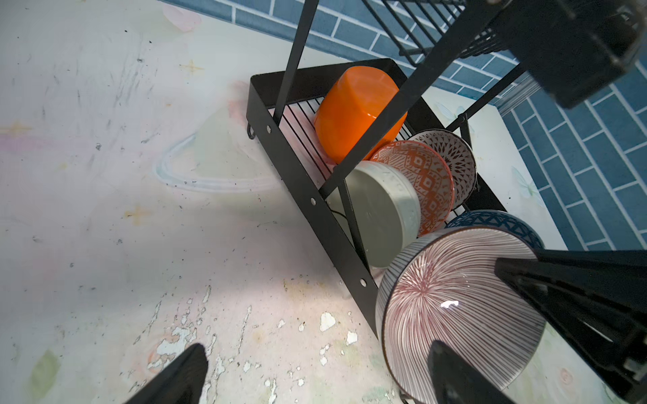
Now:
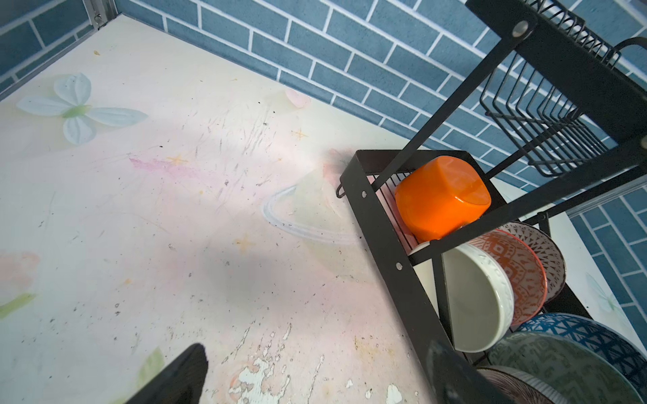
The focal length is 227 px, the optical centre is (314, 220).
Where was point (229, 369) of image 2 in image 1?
[144, 347]
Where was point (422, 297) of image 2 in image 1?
[336, 228]
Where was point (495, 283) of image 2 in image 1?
[396, 198]
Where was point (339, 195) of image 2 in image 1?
[251, 136]
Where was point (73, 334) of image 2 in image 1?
out of view
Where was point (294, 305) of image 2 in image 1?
[211, 266]
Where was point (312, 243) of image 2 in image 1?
[225, 197]
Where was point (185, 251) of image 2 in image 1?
[57, 240]
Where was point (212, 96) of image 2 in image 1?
[48, 29]
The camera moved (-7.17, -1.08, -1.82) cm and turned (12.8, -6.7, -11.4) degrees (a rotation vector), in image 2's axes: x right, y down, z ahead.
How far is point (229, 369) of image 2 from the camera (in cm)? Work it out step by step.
Same point in image 1: (144, 347)
Lens distortion: small, but non-square pixels can throw off triangulation
Depth ≈ 21.2 cm
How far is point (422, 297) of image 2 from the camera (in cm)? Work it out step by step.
Same point in image 1: (336, 228)
Lens distortion: small
Corrected for the turn = (336, 228) rotated by (-12.8, 6.7, 11.4) degrees = (357, 288)
Shift in x = 357 − 422 = -65 px
Pixels from centre = 357 − 314 = 43 px
Depth = (focal length × move right − pixels from centre × move ahead) / shift = (227 × (-7.17) − 43 × (-1.82)) / (-65) = (-1627.59 − (-78.26)) / (-65) = -1549.33 / (-65) = 23.8 cm
